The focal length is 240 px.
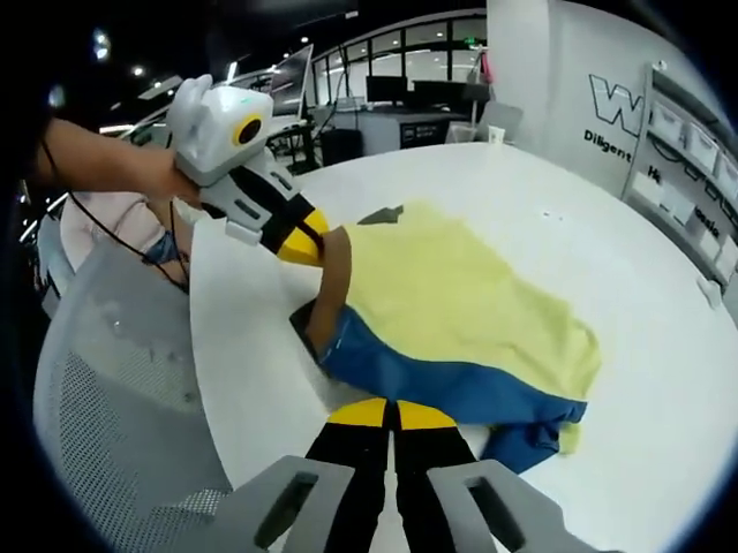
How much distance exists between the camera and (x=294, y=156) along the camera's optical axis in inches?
128.51

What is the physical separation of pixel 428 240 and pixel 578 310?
0.690 feet

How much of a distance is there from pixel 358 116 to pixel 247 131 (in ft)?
8.37

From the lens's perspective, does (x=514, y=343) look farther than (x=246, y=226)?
Yes

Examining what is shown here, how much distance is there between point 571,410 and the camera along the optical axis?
12.2 centimetres

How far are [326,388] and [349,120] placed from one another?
278.8cm

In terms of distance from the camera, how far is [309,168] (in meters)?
0.80

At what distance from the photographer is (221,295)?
0.862ft

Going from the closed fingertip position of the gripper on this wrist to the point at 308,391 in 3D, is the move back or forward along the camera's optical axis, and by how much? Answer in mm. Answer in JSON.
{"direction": "forward", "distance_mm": 54}

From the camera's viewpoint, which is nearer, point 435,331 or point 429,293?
point 435,331

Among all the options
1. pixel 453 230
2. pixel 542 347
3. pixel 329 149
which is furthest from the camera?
pixel 329 149

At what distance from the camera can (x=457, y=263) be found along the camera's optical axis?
268 mm

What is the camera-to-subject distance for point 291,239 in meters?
0.19

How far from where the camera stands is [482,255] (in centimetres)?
27.6

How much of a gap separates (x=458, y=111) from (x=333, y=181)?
7.747ft

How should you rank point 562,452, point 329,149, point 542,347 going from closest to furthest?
point 562,452
point 542,347
point 329,149

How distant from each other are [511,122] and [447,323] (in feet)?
7.41

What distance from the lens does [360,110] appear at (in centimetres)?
209.5

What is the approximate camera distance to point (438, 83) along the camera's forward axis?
2437 mm

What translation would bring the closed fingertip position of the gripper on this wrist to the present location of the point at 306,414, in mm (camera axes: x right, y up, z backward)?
(-72, -44, -40)

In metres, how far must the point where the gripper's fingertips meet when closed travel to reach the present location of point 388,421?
0.04

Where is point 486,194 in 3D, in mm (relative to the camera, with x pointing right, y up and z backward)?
(206, 187, -432)

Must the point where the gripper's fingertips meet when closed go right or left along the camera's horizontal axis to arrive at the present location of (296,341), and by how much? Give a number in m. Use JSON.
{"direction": "left", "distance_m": 0.092}

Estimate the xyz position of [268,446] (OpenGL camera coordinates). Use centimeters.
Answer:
(-9.0, -12.4, -14.6)

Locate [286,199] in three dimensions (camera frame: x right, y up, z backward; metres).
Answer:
(-0.084, 0.077, -0.193)

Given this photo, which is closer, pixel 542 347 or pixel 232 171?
pixel 232 171

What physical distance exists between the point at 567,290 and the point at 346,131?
263.5 centimetres
